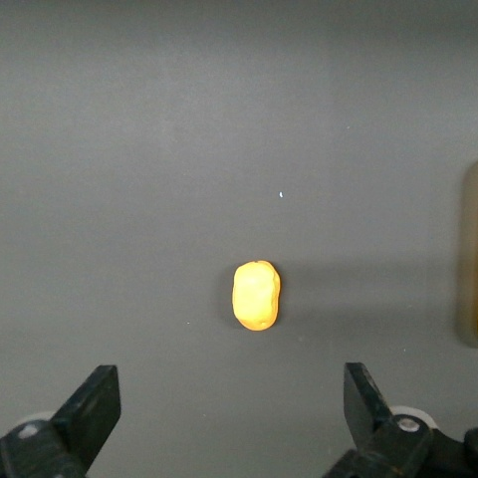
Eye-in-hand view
### Would you say the potato near x=256, y=294 is wider than 0.03 metres? Reply YES or NO.
YES

### Estimate the physical length of the potato near x=256, y=294 from the picture. Give it in metres. No need to be exact. Reply in plain English.
0.09 metres end to end.

